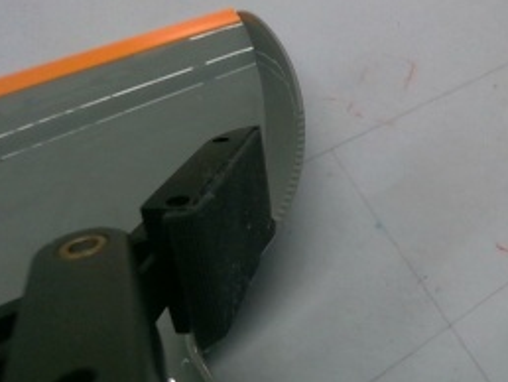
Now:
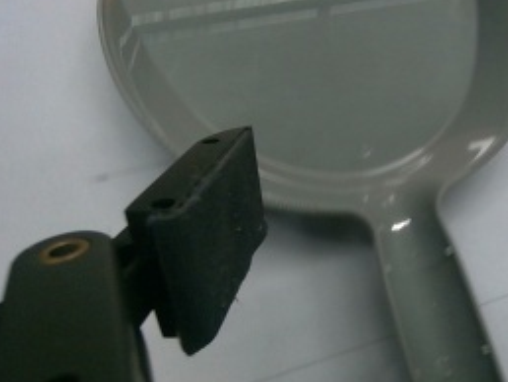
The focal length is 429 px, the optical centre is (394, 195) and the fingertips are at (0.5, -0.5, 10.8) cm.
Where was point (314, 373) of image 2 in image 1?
out of view
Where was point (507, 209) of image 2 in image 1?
[327, 297]
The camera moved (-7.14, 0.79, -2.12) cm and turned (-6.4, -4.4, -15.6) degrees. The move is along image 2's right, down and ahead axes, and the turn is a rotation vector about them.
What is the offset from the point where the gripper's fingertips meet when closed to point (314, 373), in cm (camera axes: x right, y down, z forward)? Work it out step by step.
Match in image 1: out of view, so can't triangulate
Depth ≈ 16.2 cm
Right of the camera = (x − centre x) × depth / focal length = (314 − 394) × 16.2 / 429 = -3.0 cm
Down from the camera = (y − centre y) × depth / focal length = (373 − 195) × 16.2 / 429 = 6.7 cm
From the fingertips = (right, down, depth) − fingertips = (-3.0, 6.7, 16.2) − (0.5, -0.5, 10.8) = (-3.5, 7.2, 5.4) cm
Is that point where the fingertips would close? no
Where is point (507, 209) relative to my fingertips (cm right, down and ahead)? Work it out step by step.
Match in image 1: (327, 297)
Lens distortion: small
Corrected for the turn = (327, 297) rotated by (6.4, 4.4, 15.6) degrees = (343, 231)
Parallax in x = 343 − 507 = -164 px
Pixels from centre = 343 − 394 = -51 px
Depth = (focal length × move right − pixels from centre × move ahead) / parallax = (429 × (-7.14) − (-51) × (-2.12)) / (-164) = (-3063.06 − 108.12) / (-164) = -3171.18 / (-164) = 19.3 cm
Right of the camera = (x − centre x) × depth / focal length = (507 − 394) × 19.3 / 429 = 5.1 cm
Down from the camera = (y − centre y) × depth / focal length = (209 − 195) × 19.3 / 429 = 0.6 cm
From the fingertips = (right, down, depth) − fingertips = (5.1, 0.6, 19.3) − (0.5, -0.5, 10.8) = (4.6, 1.1, 8.5) cm
Is that point where the fingertips would close? no
